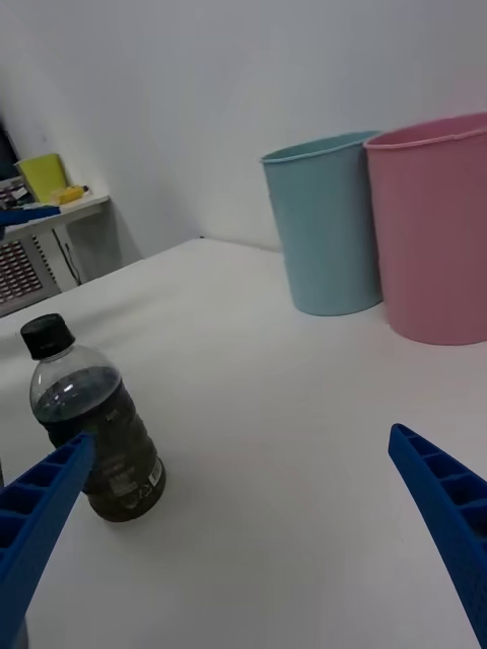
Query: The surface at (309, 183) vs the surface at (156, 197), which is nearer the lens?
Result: the surface at (309, 183)
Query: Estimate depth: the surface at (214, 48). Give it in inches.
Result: 29.1 inches
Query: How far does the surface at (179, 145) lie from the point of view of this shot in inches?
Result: 39.4 inches
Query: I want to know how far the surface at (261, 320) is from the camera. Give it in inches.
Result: 24.0 inches
